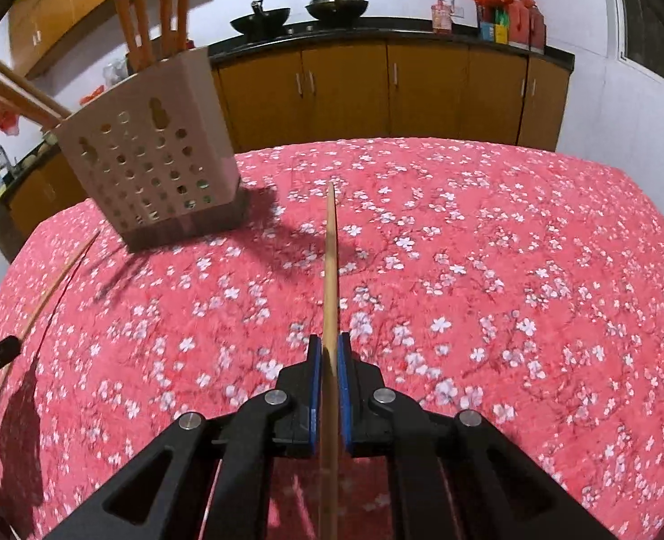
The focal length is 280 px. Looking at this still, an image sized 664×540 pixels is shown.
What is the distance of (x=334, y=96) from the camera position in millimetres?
1100

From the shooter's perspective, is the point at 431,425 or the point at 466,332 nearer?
the point at 431,425

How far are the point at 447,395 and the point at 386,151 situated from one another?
253 mm

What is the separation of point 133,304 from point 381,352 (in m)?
0.182

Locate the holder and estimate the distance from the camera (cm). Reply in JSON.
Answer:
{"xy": [149, 159], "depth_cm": 15.6}

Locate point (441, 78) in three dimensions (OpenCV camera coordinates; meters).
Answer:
(0.524, -0.913, 1.021)

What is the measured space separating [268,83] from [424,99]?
739 mm

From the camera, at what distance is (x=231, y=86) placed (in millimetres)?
1006

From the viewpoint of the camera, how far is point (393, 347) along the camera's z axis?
136mm

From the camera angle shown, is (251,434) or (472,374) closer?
(251,434)

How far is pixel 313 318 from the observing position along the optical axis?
153 mm

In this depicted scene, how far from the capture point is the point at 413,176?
243 mm

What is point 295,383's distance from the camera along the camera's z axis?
0.286ft

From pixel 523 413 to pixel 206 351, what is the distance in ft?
0.573

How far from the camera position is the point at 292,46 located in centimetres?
90.4

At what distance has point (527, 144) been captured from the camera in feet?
4.089

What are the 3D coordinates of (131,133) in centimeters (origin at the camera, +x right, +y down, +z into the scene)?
(-13.6, -9.4, 13.6)

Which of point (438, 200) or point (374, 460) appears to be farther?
point (438, 200)
